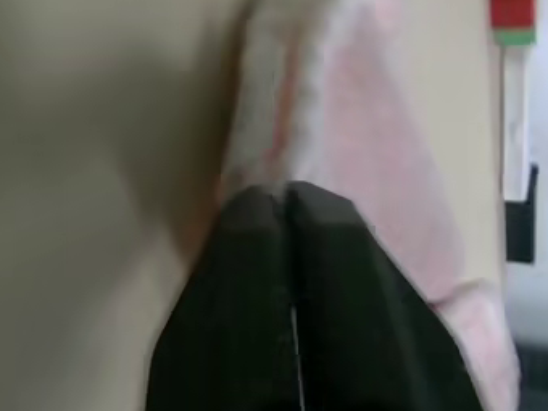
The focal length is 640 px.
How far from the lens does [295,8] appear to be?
0.126 m

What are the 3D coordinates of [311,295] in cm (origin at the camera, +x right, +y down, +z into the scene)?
(0.4, 1.0, 7.1)

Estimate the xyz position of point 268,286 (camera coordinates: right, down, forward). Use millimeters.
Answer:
(-1, 8, 69)

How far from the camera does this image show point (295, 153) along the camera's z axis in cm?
10.4

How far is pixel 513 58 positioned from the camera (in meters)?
0.685

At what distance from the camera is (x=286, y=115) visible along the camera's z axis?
0.358 feet

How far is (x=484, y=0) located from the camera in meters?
0.573

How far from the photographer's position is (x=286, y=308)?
6.8 cm

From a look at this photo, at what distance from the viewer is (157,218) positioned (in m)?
0.103

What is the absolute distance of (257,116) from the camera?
110 millimetres

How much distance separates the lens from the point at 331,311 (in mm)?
69

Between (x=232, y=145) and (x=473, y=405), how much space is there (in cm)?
6.0

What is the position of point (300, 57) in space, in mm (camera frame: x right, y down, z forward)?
(5, -27, 116)
